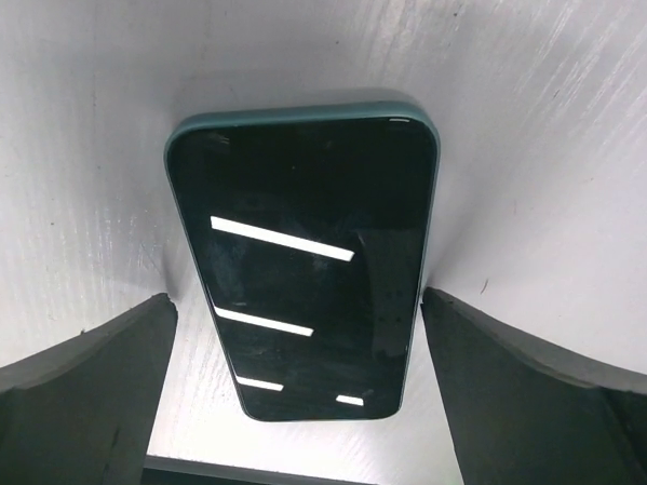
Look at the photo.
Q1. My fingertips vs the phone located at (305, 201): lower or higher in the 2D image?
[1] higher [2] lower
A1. 2

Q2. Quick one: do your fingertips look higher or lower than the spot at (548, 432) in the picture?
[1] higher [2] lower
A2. 1

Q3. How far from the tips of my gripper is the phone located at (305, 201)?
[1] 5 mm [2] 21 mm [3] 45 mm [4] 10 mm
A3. 3

